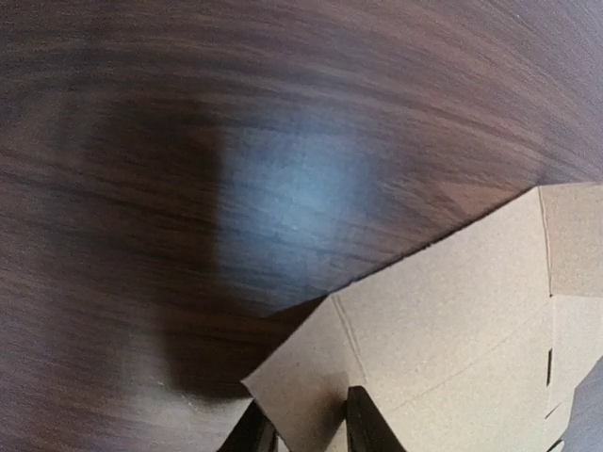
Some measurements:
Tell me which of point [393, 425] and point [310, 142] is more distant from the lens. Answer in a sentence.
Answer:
Point [393, 425] is further away.
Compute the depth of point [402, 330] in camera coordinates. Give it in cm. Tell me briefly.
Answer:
Maybe 9.8 cm.
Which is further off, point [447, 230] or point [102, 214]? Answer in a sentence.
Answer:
The more distant is point [447, 230].
